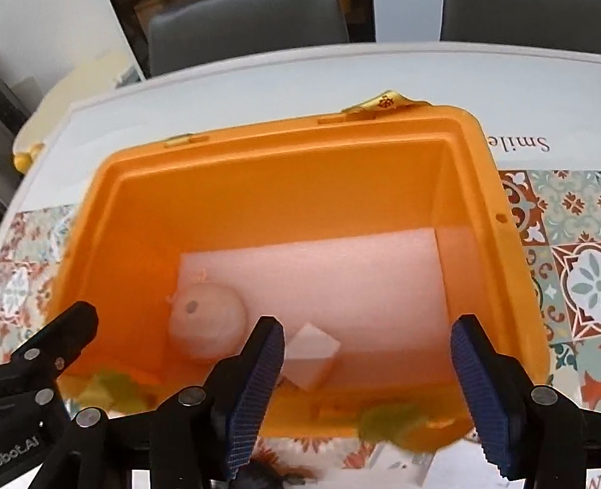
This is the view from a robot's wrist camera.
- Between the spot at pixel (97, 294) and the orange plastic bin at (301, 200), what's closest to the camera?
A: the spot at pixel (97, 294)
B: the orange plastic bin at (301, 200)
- A: the spot at pixel (97, 294)
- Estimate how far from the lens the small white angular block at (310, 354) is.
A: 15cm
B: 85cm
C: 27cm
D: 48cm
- C: 27cm
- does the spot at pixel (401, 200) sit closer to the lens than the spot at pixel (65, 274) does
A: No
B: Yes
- A: No
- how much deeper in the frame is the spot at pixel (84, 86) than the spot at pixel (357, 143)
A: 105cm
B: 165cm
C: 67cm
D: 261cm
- A: 105cm
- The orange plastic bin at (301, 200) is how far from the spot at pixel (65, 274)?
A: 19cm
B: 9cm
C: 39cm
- A: 19cm
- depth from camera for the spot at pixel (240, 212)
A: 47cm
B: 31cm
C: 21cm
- B: 31cm
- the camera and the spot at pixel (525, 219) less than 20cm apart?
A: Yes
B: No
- B: No
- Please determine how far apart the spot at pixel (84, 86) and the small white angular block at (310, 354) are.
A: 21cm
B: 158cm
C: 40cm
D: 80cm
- B: 158cm
